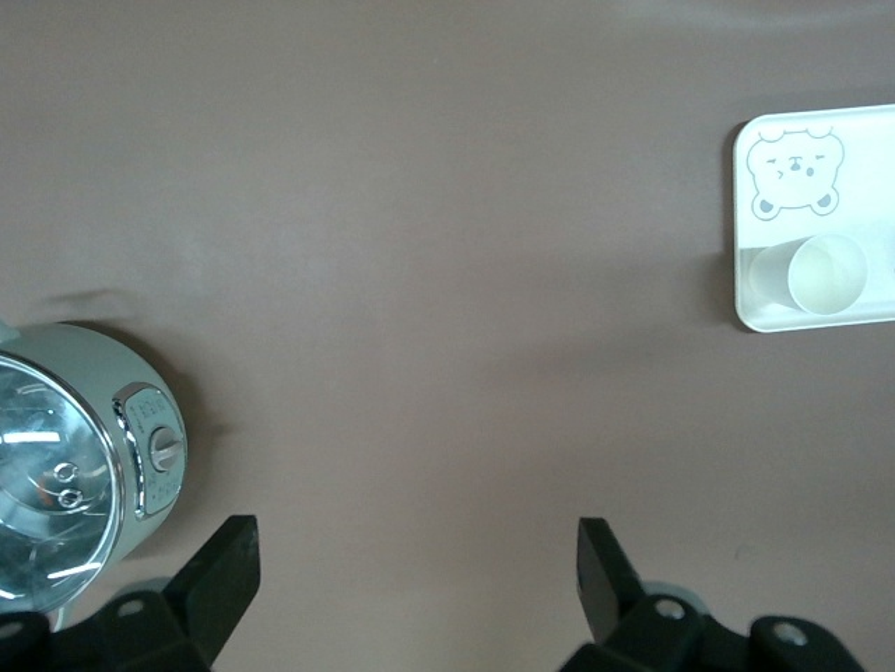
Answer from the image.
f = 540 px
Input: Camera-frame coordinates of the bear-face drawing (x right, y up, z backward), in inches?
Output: [13.9, 7.1, -21.9]
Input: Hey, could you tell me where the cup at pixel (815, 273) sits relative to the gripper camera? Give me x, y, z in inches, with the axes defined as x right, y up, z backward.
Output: [12.9, 2.4, -19.1]
